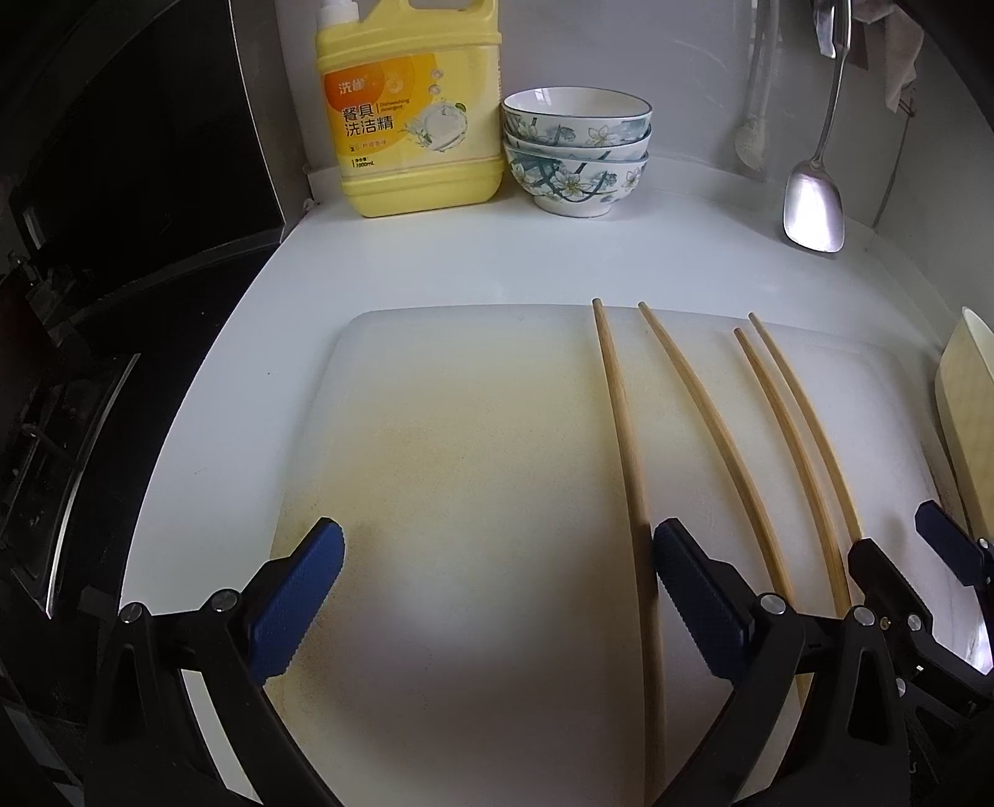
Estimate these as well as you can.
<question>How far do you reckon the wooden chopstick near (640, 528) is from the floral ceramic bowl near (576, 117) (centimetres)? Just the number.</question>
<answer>24.0</answer>
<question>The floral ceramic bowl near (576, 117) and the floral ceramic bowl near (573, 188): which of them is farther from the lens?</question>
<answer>floral ceramic bowl near (573, 188)</answer>
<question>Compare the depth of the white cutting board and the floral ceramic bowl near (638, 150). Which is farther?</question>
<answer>floral ceramic bowl</answer>
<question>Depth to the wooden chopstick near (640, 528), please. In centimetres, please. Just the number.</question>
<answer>11.6</answer>
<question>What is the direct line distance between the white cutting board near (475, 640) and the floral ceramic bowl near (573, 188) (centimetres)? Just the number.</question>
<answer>27.6</answer>
